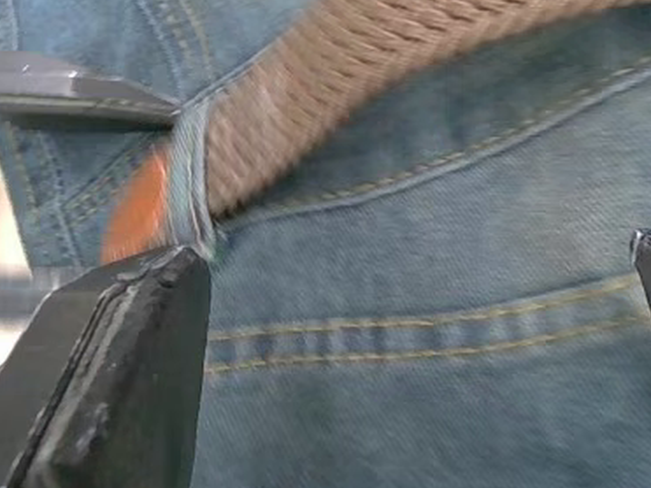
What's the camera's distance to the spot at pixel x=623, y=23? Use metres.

About 0.122 m.

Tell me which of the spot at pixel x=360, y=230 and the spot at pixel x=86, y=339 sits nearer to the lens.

The spot at pixel x=86, y=339.

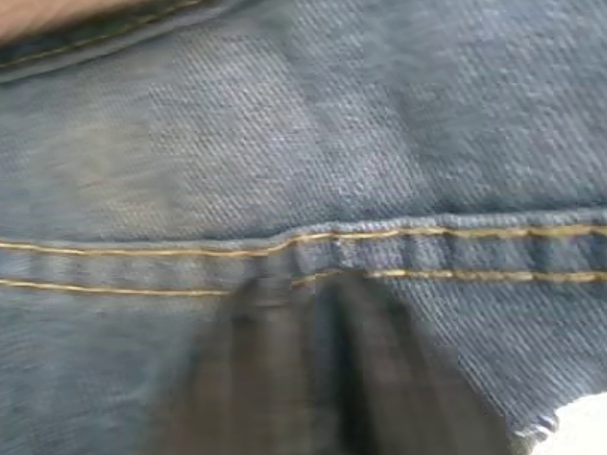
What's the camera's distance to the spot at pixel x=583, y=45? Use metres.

About 0.087 m.

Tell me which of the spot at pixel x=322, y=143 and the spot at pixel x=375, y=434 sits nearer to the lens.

The spot at pixel x=375, y=434.

